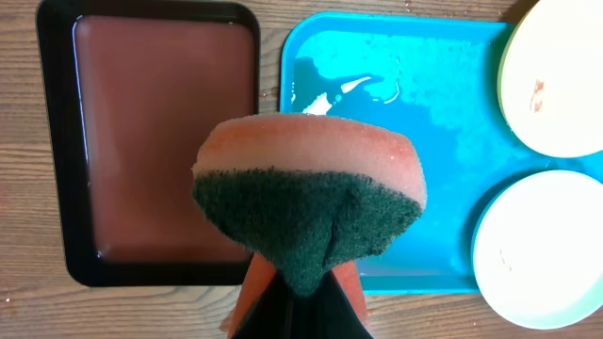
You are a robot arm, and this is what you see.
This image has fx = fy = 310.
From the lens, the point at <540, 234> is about 36.7 centimeters away.
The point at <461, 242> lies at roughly 36.9 centimeters from the camera.
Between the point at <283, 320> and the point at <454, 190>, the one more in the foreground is the point at <283, 320>.
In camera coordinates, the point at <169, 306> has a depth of 35.5 centimeters.
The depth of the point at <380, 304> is 37.8 centimeters.
